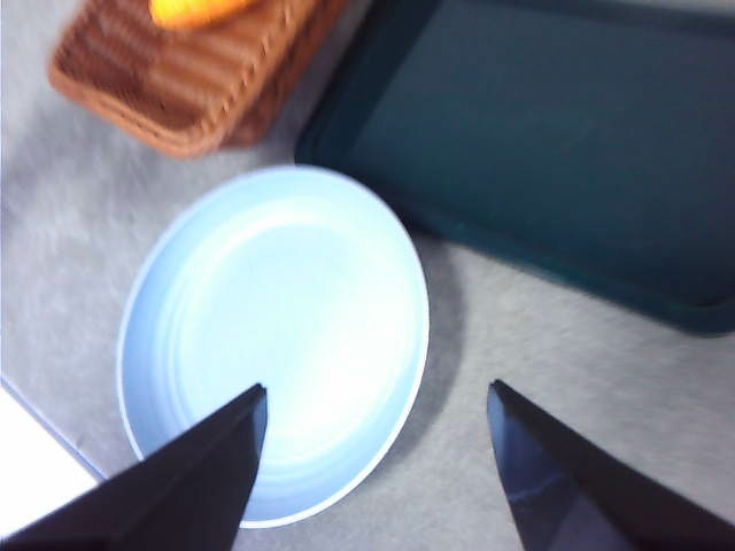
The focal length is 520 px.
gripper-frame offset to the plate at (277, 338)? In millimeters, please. The fingertips will meet the plate at (277, 338) after a gripper-frame move of 60 millimeters to the left, 76 millimeters down and 171 millimeters forward.
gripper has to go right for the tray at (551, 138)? yes
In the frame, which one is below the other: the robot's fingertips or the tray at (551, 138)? The robot's fingertips appear below the tray at (551, 138) in the frame.
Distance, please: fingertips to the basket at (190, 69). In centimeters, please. Approximately 35.4 centimeters.
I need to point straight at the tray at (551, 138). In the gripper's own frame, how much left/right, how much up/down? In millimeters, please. In the gripper's frame, pointing the fingers straight at the tray at (551, 138) calls for a shift of 93 millimeters to the right and 39 millimeters up.
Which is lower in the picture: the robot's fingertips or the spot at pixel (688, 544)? The spot at pixel (688, 544) is lower in the picture.
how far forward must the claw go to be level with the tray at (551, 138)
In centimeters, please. 18.2 centimeters from the fingertips.
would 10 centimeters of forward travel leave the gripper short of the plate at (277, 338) yes
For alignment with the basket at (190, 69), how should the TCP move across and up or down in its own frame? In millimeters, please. It's 140 millimeters to the left and 74 millimeters up.
